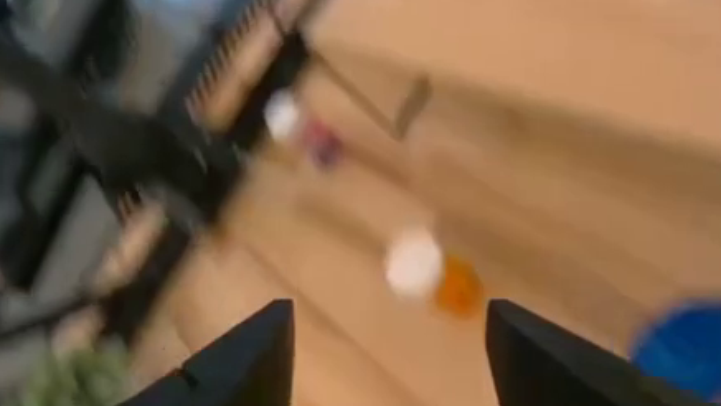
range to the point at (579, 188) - 396 millimetres
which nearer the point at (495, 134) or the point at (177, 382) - the point at (177, 382)
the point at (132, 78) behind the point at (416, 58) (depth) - 740 millimetres
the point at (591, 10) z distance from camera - 276 millimetres
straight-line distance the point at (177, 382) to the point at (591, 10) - 278 millimetres
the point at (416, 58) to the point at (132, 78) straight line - 906 millimetres
